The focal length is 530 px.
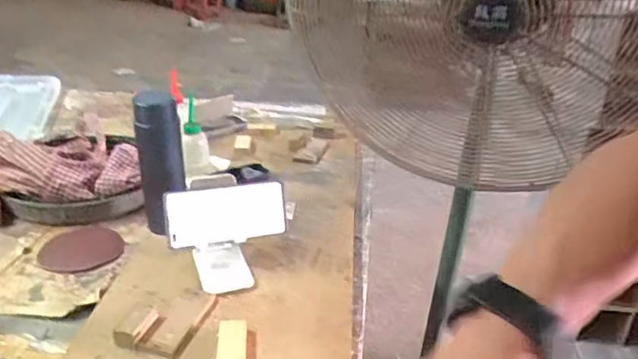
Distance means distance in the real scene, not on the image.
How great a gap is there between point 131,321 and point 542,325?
48.4cm

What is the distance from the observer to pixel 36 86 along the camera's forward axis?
4.851ft

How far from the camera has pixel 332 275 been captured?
0.752 m

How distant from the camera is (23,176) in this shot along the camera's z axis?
0.862 metres

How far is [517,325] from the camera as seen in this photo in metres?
0.293

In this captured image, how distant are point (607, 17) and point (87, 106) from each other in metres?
1.165

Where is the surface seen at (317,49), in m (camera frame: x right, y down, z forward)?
(-0.003, -0.199, 0.808)

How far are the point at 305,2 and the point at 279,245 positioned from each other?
347 mm

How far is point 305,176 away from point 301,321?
397 mm

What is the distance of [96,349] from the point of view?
1.952 feet

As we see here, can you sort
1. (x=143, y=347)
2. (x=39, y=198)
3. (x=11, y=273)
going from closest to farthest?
(x=143, y=347) → (x=11, y=273) → (x=39, y=198)

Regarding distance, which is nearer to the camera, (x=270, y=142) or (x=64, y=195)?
(x=64, y=195)

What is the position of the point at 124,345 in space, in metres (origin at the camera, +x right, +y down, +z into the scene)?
(-0.218, 0.187, 0.594)

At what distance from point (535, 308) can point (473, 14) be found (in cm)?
37.8

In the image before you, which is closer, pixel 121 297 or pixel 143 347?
pixel 143 347

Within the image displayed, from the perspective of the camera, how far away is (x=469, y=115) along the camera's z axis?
28.17 inches

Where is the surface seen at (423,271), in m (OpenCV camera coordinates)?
(0.307, 0.272, 1.557)

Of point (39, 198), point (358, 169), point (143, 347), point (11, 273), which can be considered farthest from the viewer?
point (358, 169)

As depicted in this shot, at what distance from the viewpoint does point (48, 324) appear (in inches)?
25.71

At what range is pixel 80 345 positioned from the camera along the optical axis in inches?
23.76

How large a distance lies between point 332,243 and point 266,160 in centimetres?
33.9

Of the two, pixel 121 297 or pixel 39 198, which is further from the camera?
pixel 39 198

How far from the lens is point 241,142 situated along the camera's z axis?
1133mm
